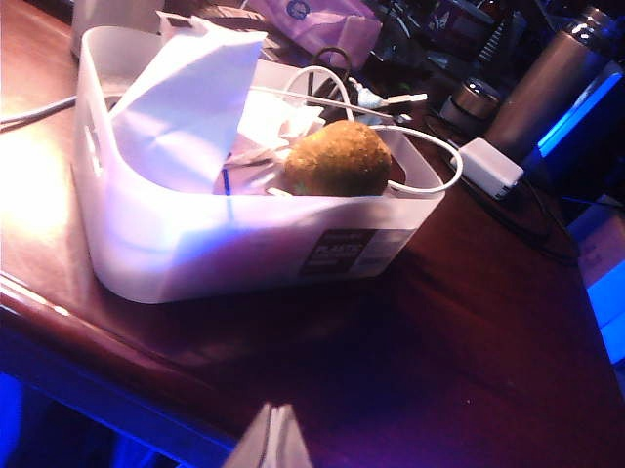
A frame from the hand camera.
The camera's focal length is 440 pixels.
**Question:** whether the translucent box seen at 196,245 is farther from the viewer than the fuzzy brown kiwi seen at 337,161
Reply YES or NO.
**Answer:** NO.

**Question:** Is pixel 283,106 farther from the camera than pixel 208,299? Reply YES or NO.
**Answer:** YES.

**Question:** depth of pixel 84,247
No need to be exact.
**Answer:** The camera is 256 mm from pixel 84,247.

**Question:** Give the depth of pixel 441,111 relative to the camera. No need to be exact.
**Answer:** Around 675 mm.

**Question:** Out of pixel 303,49 and pixel 362,148, which one is the farther away?
**Answer:** I think pixel 303,49.

